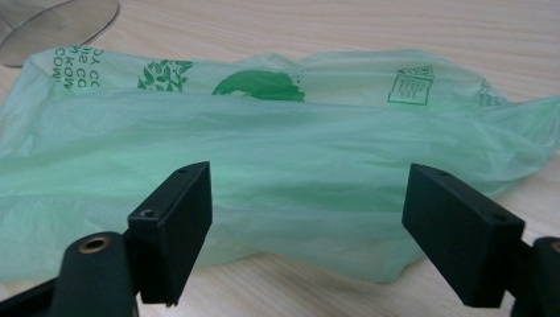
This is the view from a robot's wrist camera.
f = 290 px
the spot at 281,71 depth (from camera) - 21 cm
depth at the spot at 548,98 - 15 cm
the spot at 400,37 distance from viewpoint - 21 cm
